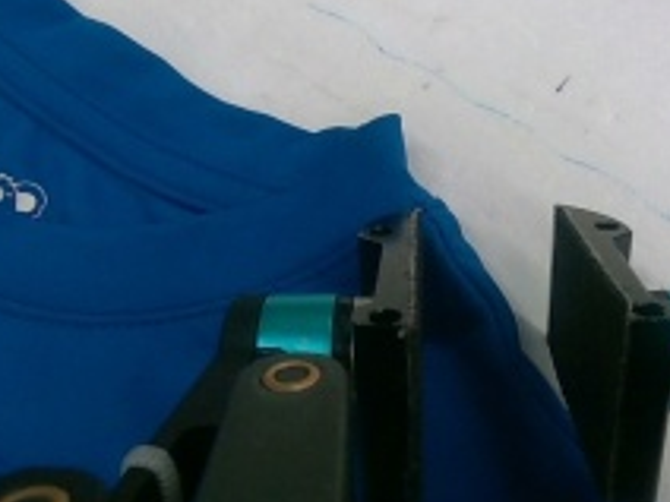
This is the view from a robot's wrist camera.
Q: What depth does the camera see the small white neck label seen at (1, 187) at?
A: 133 mm, roughly.
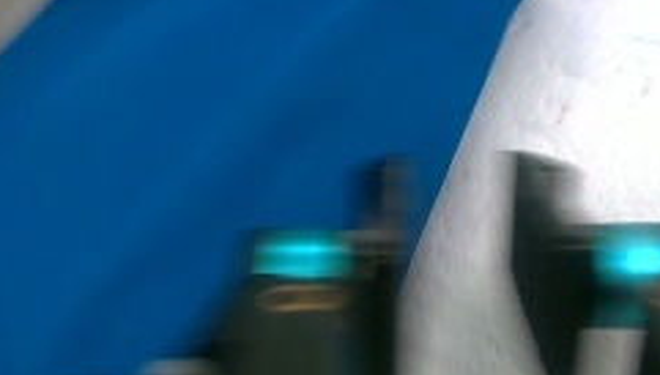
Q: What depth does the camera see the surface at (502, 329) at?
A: 121 mm, roughly.
